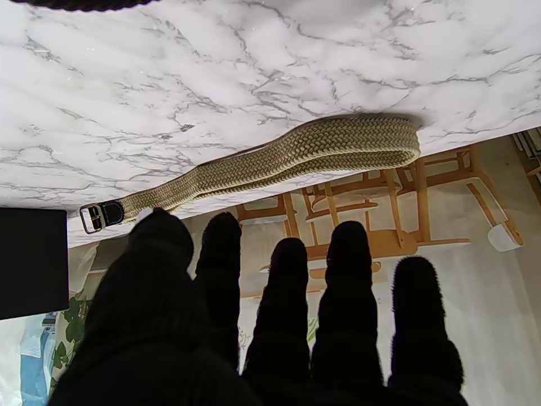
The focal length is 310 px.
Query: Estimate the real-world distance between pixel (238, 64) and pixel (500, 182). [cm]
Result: 60.9
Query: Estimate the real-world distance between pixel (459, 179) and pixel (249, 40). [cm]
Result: 58.1
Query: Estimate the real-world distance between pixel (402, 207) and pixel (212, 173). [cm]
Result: 44.3
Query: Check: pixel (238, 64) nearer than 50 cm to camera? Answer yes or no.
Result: yes
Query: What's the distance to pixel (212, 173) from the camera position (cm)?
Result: 33.6
